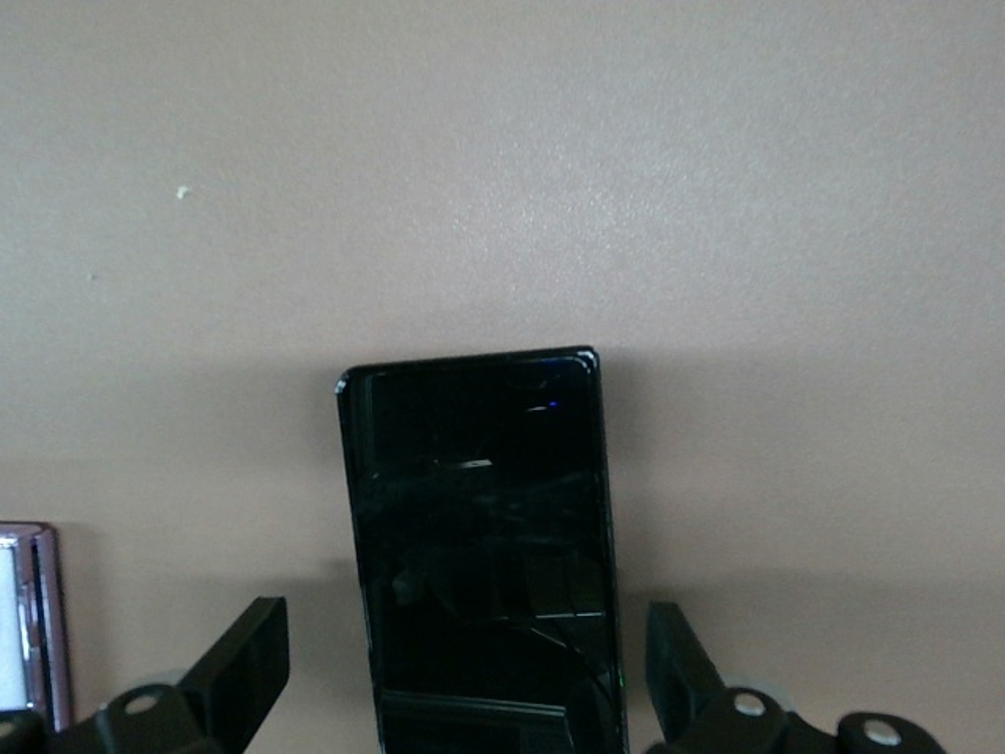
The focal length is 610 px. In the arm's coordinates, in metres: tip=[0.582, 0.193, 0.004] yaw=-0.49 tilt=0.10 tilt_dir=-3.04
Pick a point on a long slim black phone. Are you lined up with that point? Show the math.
Long slim black phone: pixel (479, 550)
Where the gripper would land: (469, 614)
Error right in the image ≈ 0.004 m
Error up in the image ≈ 0.018 m
Image right, in the arm's axes = (cos(yaw), sin(yaw)) = (cos(-0.49), sin(-0.49)) = (0.882, -0.471)
Image up, in the arm's axes = (-sin(yaw), cos(yaw)) = (0.471, 0.882)
Move = error right × image right + error up × image up = 0.004 × (0.882, -0.471) + 0.018 × (0.471, 0.882) = (0.012, 0.014) m
Target = tip + move = (0.582, 0.193) + (0.012, 0.014) = (0.594, 0.207) m
Length of the move = √(0.012² + 0.014²) = 0.018 m
Lined up (within 0.02 m)? 0.018 < 0.02, so yes
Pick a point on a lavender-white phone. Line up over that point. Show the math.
Lavender-white phone: pixel (32, 621)
Where the gripper would land: (469, 614)
Error right in the image ≈ -0.129 m
Error up in the image ≈ -0.007 m
Image right, in the arm's axes = (cos(yaw), sin(yaw)) = (cos(-0.49), sin(-0.49)) = (0.882, -0.471)
Image up, in the arm's axes = (-sin(yaw), cos(yaw)) = (0.471, 0.882)
Move = error right × image right + error up × image up = -0.129 × (0.882, -0.471) + (-0.007) × (0.471, 0.882) = (-0.117, 0.055) m
Target = tip + move = (0.582, 0.193) + (-0.117, 0.055) = (0.465, 0.248) m
Length of the move = √((-0.117)² + 0.055²) = 0.129 m
Already lined up (within 0.02 m)? 0.129 ≥ 0.02, so no
